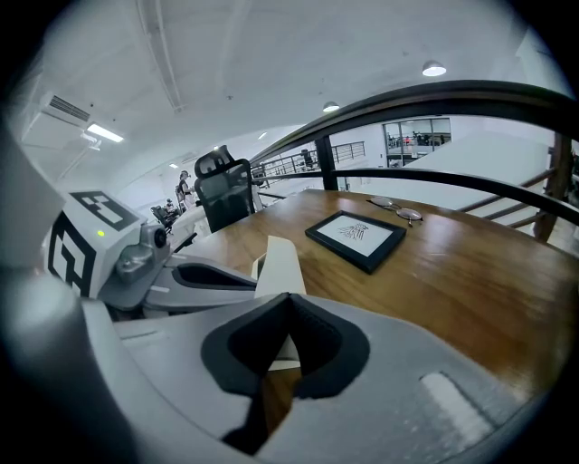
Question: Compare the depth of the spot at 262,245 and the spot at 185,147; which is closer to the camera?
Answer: The spot at 262,245.

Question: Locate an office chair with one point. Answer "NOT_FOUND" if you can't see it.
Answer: 224,192

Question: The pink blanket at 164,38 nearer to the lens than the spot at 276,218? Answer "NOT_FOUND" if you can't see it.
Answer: NOT_FOUND

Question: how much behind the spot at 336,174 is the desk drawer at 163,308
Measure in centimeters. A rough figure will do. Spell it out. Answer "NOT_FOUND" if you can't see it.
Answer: NOT_FOUND

